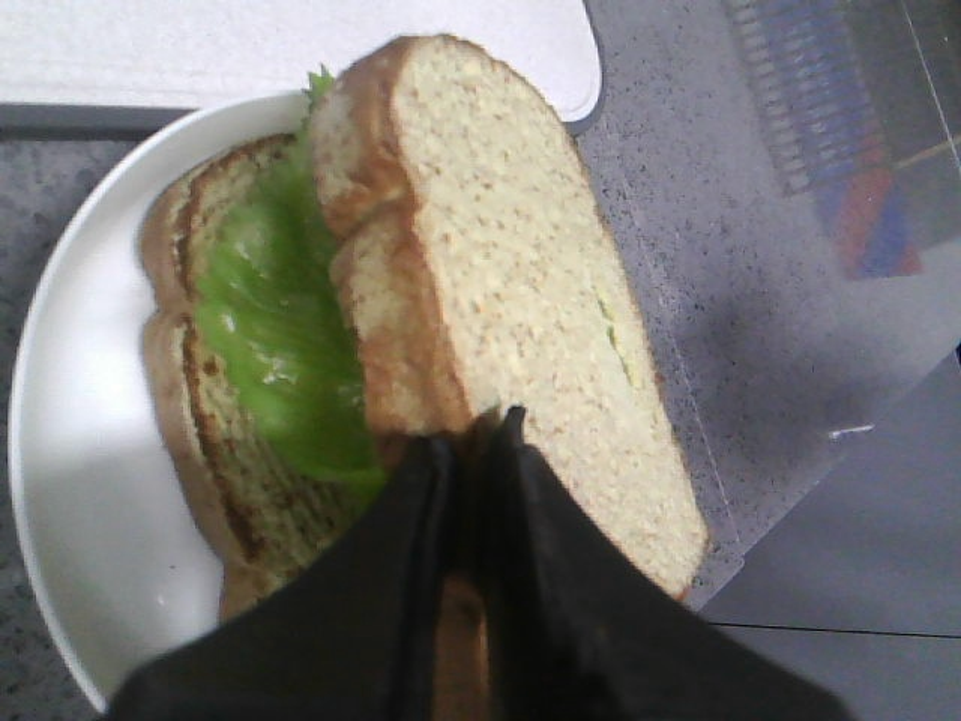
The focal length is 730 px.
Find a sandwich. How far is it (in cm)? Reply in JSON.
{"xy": [379, 277], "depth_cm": 12.4}
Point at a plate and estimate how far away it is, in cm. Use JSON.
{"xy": [122, 567], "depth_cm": 15.5}
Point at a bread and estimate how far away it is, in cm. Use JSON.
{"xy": [482, 284], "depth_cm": 13.8}
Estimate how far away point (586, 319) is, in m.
0.175
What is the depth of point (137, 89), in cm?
18.0
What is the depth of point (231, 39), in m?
0.202
